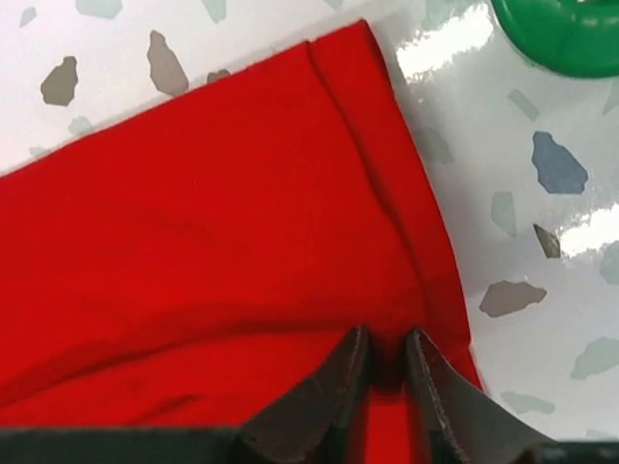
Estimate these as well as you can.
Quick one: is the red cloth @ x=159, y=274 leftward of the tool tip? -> yes
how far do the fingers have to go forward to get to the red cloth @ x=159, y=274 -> roughly 4.1 cm
